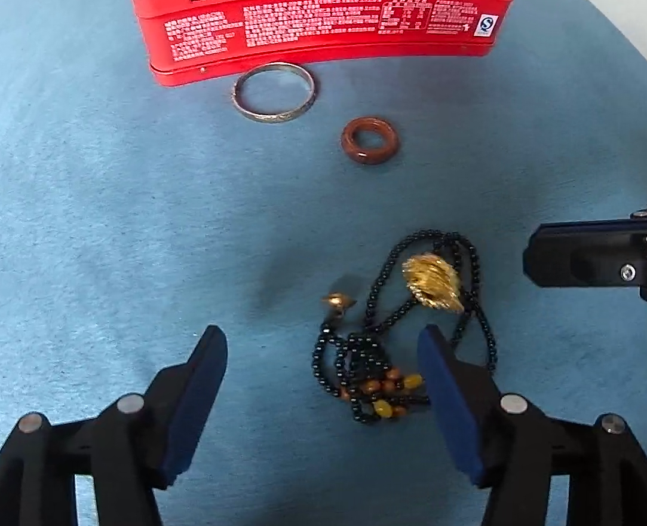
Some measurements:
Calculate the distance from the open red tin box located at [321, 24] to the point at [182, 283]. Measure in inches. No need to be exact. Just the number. 6
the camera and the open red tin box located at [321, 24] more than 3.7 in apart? Yes
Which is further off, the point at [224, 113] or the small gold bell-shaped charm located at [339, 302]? point at [224, 113]
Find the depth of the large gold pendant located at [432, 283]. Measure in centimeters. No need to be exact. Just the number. 15
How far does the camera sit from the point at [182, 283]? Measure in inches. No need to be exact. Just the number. 6
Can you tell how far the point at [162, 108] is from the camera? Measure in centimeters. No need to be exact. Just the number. 19
